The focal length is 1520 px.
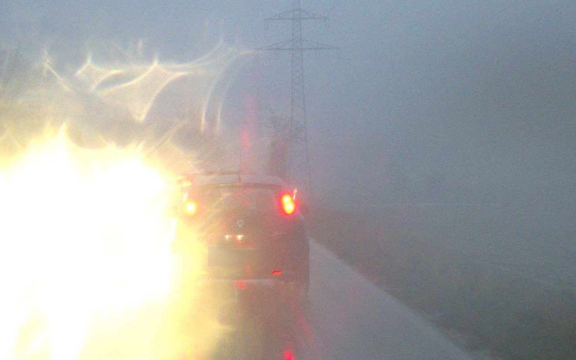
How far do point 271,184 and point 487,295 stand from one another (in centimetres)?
271

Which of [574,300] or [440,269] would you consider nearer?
[574,300]

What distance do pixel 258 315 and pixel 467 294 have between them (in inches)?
101

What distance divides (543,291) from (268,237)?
326cm

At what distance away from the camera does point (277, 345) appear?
1714 cm

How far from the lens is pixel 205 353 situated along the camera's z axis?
1702 centimetres

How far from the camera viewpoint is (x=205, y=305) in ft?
56.0

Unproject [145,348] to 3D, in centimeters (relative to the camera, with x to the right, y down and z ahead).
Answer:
(-159, 187, 1690)

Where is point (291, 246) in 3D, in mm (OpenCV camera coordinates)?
(35, 745, 17166)

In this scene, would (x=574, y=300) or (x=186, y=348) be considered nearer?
(x=574, y=300)

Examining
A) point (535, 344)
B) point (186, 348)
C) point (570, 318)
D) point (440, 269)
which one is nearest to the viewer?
point (535, 344)

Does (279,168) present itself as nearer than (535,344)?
No

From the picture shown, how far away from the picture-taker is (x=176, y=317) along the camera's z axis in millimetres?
17110

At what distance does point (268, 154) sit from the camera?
17179 millimetres

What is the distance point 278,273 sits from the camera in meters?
17.1

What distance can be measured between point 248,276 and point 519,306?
3.10 m

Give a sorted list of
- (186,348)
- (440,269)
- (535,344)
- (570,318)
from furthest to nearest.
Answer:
1. (440,269)
2. (186,348)
3. (570,318)
4. (535,344)

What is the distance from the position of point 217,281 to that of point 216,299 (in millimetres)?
203

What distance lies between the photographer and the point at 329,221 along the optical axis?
17.2 metres

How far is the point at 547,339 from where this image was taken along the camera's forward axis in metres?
13.6

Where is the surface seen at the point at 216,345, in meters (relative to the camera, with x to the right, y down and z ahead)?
(-0.81, 1.85, 17.07)

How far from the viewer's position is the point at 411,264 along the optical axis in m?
22.0

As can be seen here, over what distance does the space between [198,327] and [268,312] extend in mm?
809
